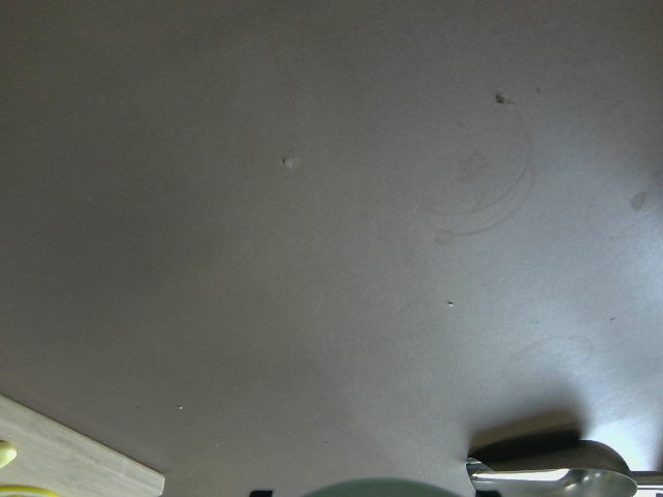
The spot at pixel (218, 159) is 0 mm above the work surface.
